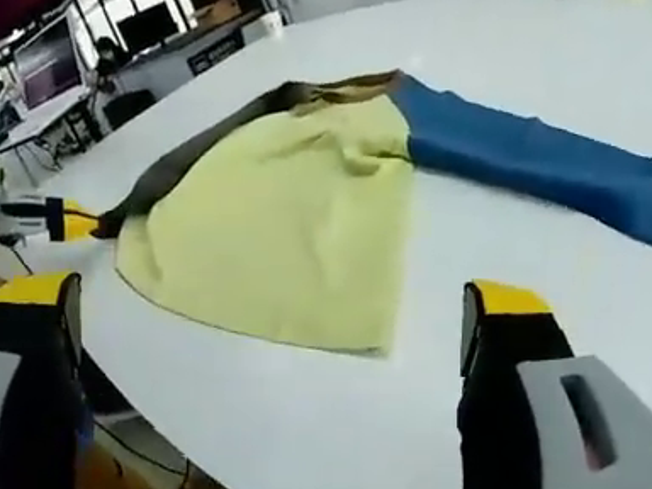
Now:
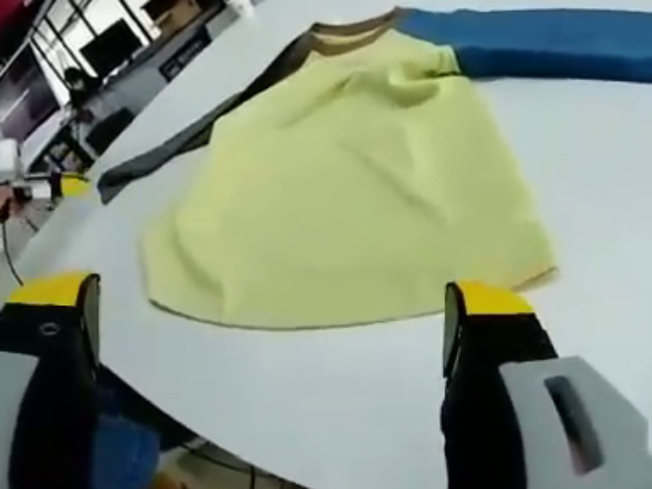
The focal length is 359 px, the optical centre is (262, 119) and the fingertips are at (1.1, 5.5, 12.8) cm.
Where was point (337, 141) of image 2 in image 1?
[287, 189]
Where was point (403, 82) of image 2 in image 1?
[354, 155]
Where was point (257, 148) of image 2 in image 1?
[230, 174]
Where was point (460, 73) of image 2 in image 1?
[409, 160]
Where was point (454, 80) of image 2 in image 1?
[398, 164]
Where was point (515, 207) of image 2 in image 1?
[380, 290]
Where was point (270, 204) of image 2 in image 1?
[222, 226]
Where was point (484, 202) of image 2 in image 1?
[363, 279]
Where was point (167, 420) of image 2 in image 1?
[110, 387]
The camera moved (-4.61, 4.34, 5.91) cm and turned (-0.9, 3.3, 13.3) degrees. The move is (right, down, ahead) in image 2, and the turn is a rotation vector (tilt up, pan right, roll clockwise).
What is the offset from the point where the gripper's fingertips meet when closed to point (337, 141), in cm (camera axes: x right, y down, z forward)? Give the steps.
Match in image 1: (287, 189)
Lens distortion: small
With the camera's turn undone = (287, 189) rotated by (0.9, -3.3, -13.3) degrees = (281, 178)
Disparity in x = 281 − 337 = -56 px
Pixels from centre = 281 − 262 = 19 px
Depth = (focal length × move right − pixels from centre × move ahead) ÷ disparity = (359 × (-4.61) − 19 × 5.91) ÷ (-56) = (-1654.99 − 112.29) ÷ (-56) = -1767.28 ÷ (-56) = 31.6 cm
Right of the camera = (x − centre x) × depth ÷ focal length = (337 − 262) × 31.6 ÷ 359 = 6.6 cm
Down from the camera = (y − centre y) × depth ÷ focal length = (141 − 119) × 31.6 ÷ 359 = 1.9 cm
Offset = (right, down, depth) − fingertips = (6.6, 1.9, 31.6) − (1.1, 5.5, 12.8) = (5.5, -3.6, 18.8) cm
Would the fingertips close on that exact spot? no
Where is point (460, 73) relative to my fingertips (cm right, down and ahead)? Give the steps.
Match in image 1: (409, 160)
Lens distortion: too large to triangulate
Depth ≈ 27.6 cm
Right of the camera ≈ 17.2 cm
Down from the camera ≈ -3.9 cm
Offset = (right, down, depth) − fingertips = (17.2, -3.9, 27.6) − (1.1, 5.5, 12.8) = (16.1, -9.4, 14.8) cm
Would the fingertips close on that exact spot? no
